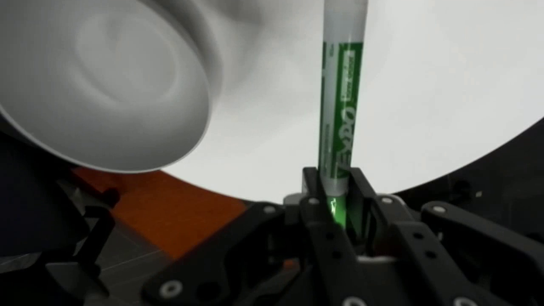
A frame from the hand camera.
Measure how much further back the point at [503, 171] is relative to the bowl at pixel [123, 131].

~108.8cm.

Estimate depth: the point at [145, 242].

~174.0cm.

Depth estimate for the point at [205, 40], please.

~29.2cm.

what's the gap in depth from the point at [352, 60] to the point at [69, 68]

~15.6cm.

